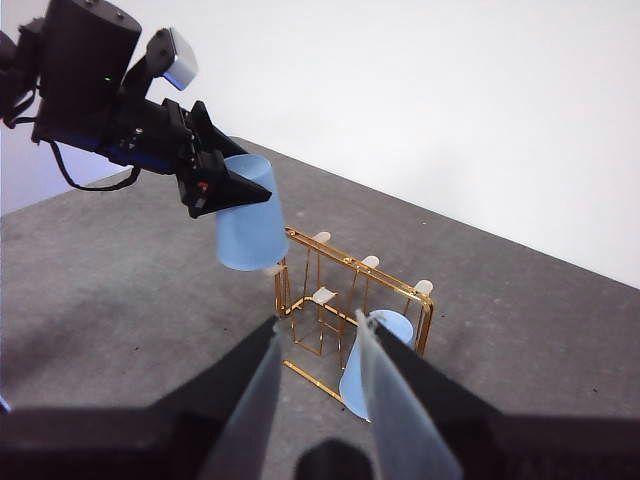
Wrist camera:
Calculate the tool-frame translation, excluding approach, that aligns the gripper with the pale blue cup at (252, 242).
7.8 cm to the left; 10.1 cm down
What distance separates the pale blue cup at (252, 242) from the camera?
46.9 cm
